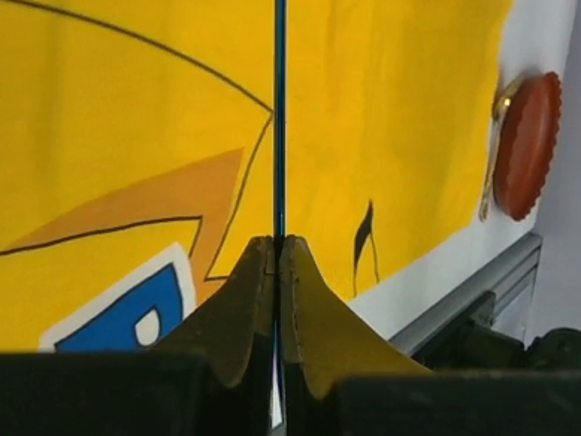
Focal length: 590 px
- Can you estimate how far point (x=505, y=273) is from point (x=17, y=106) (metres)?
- 0.677 metres.
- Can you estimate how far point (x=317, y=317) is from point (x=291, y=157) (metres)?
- 0.236 metres.
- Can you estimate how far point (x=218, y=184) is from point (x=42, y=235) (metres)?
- 0.092 metres.
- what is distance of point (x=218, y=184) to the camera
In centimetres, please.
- 28.3 centimetres.
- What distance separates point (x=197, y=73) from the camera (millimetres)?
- 252 millimetres.
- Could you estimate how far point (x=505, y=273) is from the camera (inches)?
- 29.6 inches.
